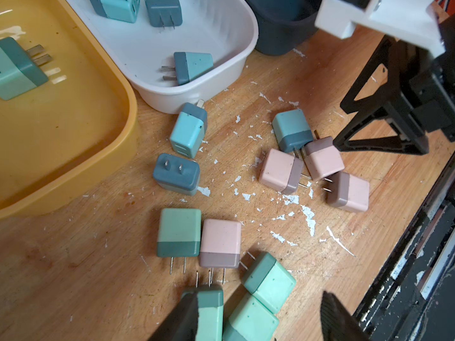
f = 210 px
**Question:** Suppose the image is cut in two down the middle and only the left piece is saved. Is the part of the yellow tray seen at (x=34, y=147) in the saved piece?
**Answer:** Yes.

**Question:** If you had to nudge the teal plug seen at (x=4, y=66) into the gripper's reach, which direction, left or right, in the camera frame would you nudge it?
**Answer:** Right.

**Question:** Would cropping away the left half of the photo leave the part of the yellow tray seen at (x=34, y=147) in it?
**Answer:** No.

